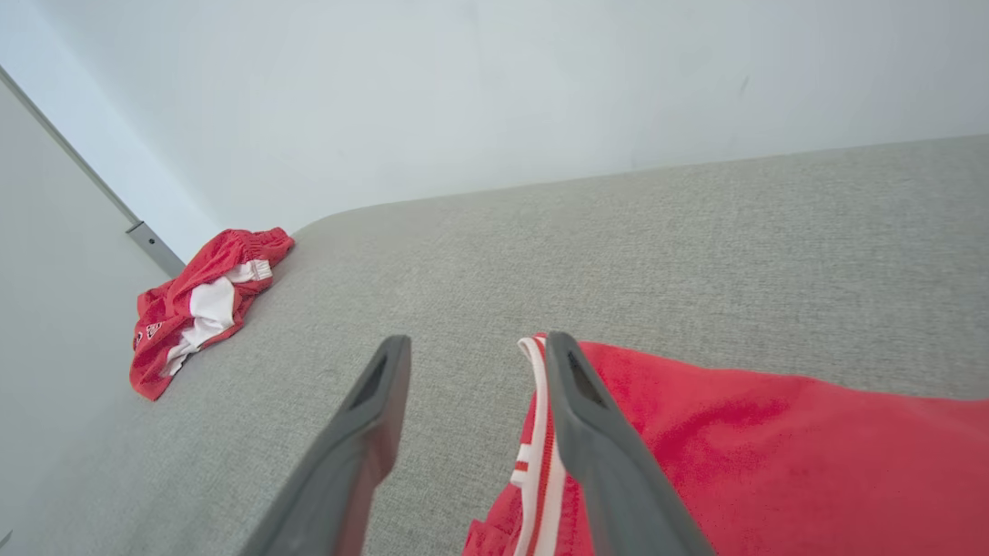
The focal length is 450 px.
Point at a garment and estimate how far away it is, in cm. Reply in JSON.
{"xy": [191, 311], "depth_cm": 39.6}
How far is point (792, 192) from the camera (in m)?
0.262
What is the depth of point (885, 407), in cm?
13.5
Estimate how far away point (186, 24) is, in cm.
68.0
